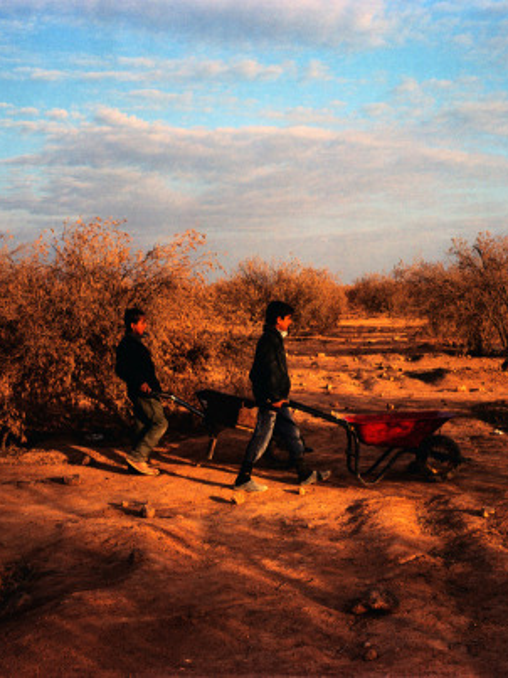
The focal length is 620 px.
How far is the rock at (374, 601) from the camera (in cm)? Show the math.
Edge pixels: (351, 604), (398, 603)
Physical size ≈ 28.7 cm
Size in the image = √((398 - 351)² + (604 - 603)²) = 47 px
Depth = focal length × physical size / size in the image = 620 × 28.7 / 47 = 378.6 cm
